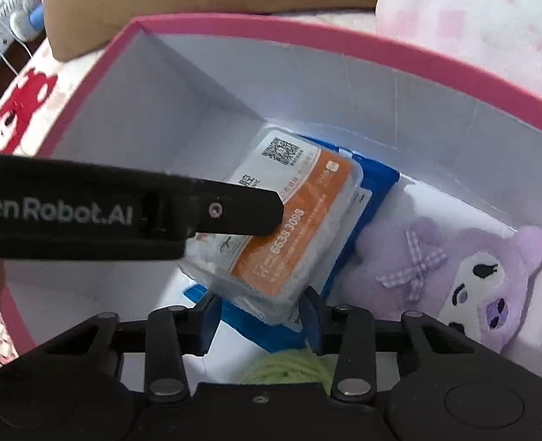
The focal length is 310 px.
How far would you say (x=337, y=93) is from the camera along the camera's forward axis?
5.78 inches

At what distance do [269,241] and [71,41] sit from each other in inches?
19.83

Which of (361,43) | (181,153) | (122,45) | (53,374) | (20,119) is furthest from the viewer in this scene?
(20,119)

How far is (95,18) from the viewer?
0.326m

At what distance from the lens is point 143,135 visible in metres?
0.219

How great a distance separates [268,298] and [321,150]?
6.9 cm

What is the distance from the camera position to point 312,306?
0.365ft

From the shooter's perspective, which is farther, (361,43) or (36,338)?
(36,338)

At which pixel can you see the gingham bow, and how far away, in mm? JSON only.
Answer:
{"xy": [415, 264], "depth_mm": 141}

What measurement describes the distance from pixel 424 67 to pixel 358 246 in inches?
3.90

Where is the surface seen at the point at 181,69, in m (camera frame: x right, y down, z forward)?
(-0.065, -0.111, 0.208)

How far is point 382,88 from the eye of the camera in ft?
0.403

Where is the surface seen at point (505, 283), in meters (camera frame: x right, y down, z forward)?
(0.112, 0.030, 0.119)

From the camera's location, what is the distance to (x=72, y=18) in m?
0.336

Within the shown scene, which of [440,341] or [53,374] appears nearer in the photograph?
[53,374]

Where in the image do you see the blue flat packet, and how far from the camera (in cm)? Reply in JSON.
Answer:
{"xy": [373, 188], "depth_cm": 17.4}

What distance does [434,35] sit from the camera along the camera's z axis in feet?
0.389

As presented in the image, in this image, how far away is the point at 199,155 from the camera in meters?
0.246

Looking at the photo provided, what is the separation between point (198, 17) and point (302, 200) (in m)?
0.112
